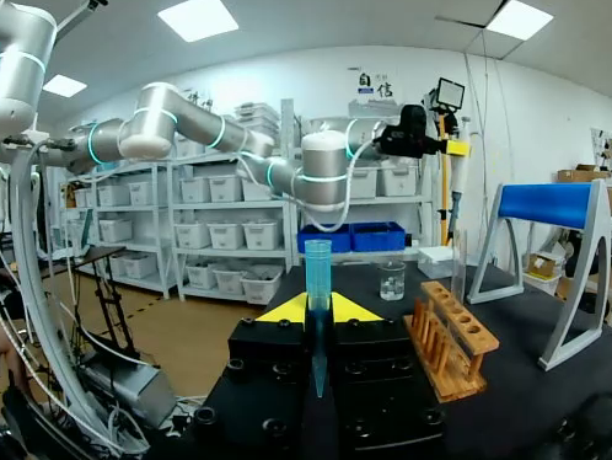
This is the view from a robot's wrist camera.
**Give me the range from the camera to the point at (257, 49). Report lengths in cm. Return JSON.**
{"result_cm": 233.6}

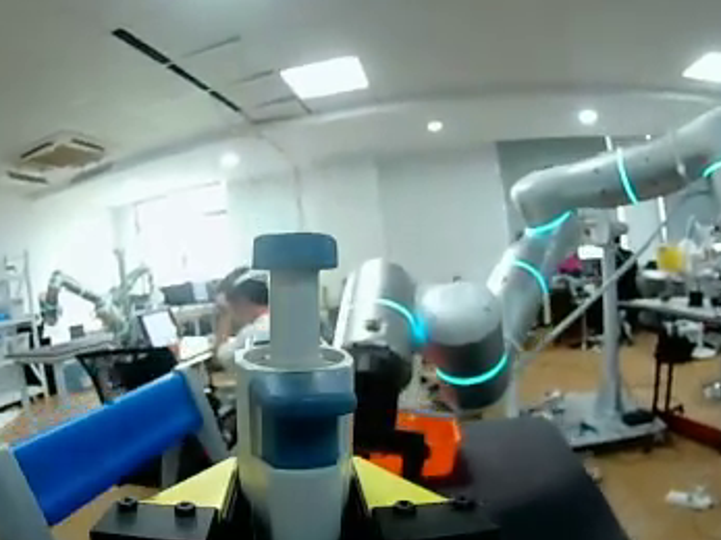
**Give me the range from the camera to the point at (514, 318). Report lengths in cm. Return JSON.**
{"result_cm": 64.3}

